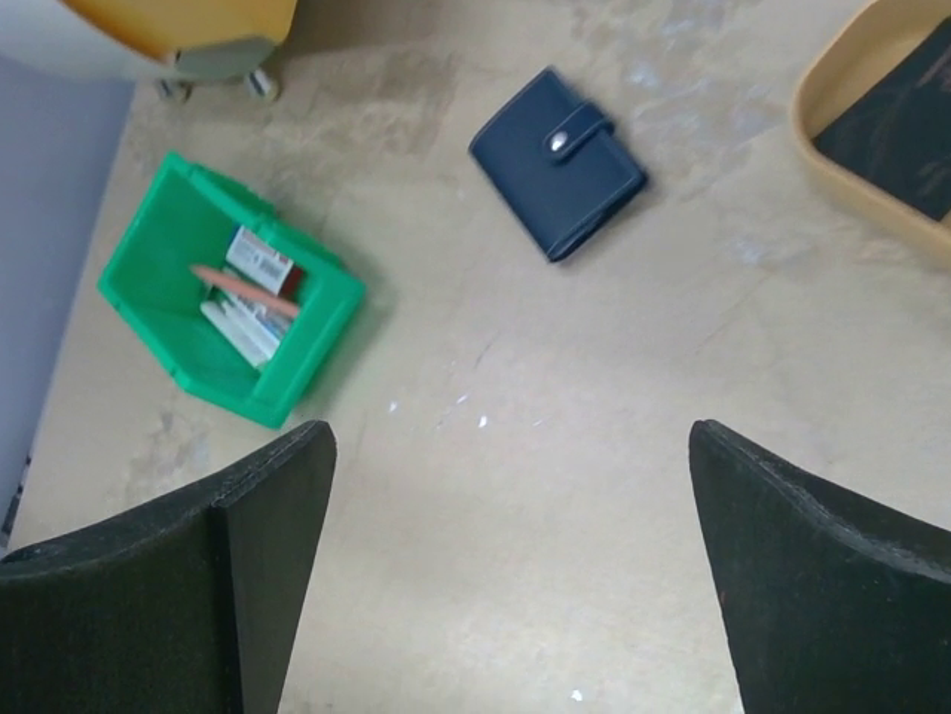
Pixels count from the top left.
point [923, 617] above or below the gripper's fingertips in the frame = Below.
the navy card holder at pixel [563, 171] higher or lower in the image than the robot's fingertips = Higher.
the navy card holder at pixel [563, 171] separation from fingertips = 272 mm.
